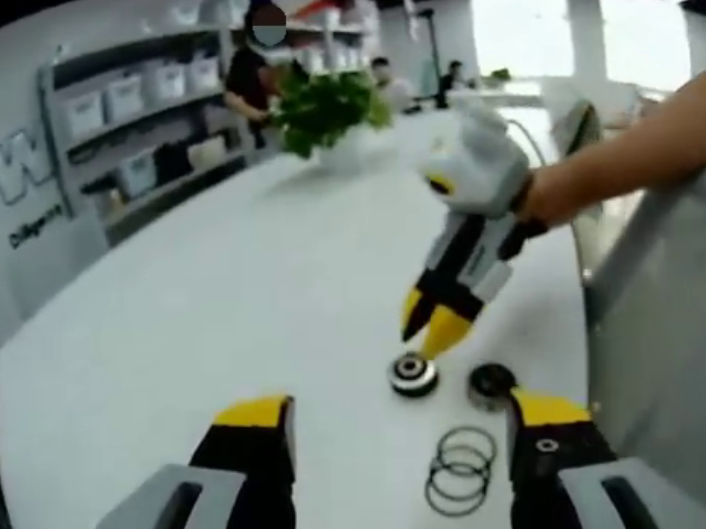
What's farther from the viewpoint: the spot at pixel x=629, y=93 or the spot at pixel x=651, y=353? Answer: the spot at pixel x=629, y=93
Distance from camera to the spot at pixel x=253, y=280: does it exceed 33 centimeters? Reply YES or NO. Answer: YES
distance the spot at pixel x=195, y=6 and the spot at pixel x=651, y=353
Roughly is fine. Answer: ~297 centimeters
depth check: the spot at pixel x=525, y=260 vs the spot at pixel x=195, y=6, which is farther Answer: the spot at pixel x=195, y=6
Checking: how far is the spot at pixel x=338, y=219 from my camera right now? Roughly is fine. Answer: ~63 centimeters
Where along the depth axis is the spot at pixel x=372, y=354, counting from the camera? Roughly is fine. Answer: ~32 centimeters
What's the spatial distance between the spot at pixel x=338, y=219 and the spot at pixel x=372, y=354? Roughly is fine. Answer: ~36 centimeters
